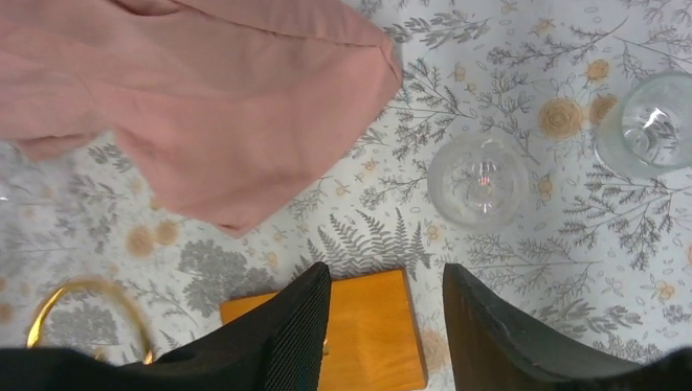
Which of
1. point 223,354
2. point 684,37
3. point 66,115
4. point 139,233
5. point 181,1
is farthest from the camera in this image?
point 139,233

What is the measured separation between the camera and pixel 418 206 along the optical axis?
1.511 ft

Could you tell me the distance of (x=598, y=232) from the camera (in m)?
0.40

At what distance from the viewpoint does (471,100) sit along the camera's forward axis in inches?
17.63

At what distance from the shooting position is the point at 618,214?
39.8 centimetres

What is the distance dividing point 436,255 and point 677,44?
11.67 inches

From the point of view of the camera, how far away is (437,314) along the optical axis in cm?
44.9

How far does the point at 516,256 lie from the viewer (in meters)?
0.43

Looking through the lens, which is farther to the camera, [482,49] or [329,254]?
[329,254]

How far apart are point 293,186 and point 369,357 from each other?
194 millimetres

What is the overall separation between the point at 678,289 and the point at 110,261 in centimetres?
62.9

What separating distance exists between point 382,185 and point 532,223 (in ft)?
0.51

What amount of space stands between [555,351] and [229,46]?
10.82 inches

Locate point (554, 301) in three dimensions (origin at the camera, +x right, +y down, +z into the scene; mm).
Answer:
(200, 102, 413)

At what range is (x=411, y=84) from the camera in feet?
1.54

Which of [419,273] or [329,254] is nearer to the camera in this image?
[419,273]

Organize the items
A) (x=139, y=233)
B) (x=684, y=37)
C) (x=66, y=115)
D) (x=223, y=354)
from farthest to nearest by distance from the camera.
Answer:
(x=139, y=233)
(x=66, y=115)
(x=684, y=37)
(x=223, y=354)

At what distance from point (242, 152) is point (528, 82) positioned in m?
0.30

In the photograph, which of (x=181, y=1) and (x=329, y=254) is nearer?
(x=181, y=1)

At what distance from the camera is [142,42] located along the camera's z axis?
301mm

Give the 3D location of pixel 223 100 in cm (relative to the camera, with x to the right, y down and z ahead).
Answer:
(-12.5, -9.7, 48.6)

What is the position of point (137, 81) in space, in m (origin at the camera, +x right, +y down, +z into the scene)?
(-0.178, -0.098, 0.411)

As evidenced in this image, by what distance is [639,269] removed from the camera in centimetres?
38.9
